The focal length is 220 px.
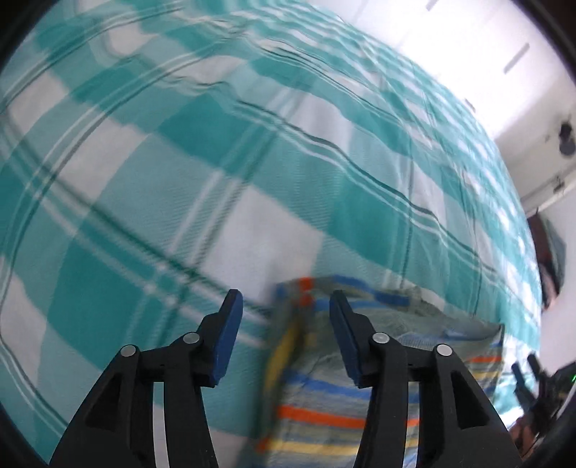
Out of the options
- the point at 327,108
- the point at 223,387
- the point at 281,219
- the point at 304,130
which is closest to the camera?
the point at 223,387

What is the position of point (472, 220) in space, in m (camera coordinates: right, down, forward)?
(0.300, -0.028, 0.264)

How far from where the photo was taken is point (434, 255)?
19.9cm

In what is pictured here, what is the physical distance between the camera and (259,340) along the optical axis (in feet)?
0.396

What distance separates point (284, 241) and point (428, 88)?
34.89 inches

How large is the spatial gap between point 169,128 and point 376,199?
192mm

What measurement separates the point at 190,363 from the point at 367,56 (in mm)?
760

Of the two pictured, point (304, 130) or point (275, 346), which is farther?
point (304, 130)

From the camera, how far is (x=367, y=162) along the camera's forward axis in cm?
21.3

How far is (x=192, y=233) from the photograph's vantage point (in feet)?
0.420

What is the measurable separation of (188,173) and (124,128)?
7.8cm

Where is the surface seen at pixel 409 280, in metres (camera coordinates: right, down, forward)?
(0.111, 0.038, 0.174)

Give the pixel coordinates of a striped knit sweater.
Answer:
(327, 417)

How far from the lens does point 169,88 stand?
159 millimetres

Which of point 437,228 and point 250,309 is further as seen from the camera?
point 437,228

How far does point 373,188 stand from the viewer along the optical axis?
201mm

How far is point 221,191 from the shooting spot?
0.144 metres

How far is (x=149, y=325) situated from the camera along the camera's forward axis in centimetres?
10.1
